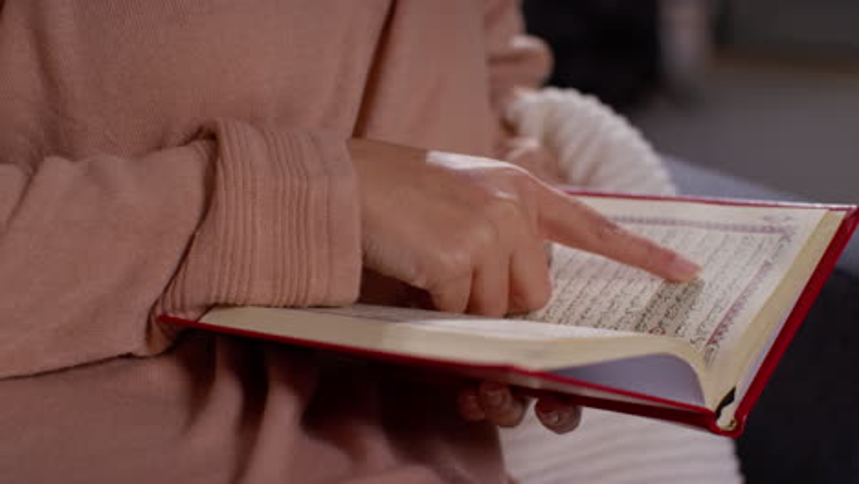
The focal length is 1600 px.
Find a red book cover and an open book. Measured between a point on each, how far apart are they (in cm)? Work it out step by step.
Red book cover: pixel (601, 391), depth ≈ 61.4 cm
Open book: pixel (621, 316), depth ≈ 75.1 cm
Offset across the image ≈ 3.3 cm
Depth offset = 75.1 - 61.4 = 13.7 cm
Straight-line distance = sqrt(offset across the image^2 + depth offset^2) = sqrt(3.3^2 + 13.7^2) = 14.1 cm
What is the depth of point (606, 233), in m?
0.772
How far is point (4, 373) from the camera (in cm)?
69.9
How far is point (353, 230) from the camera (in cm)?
70.5
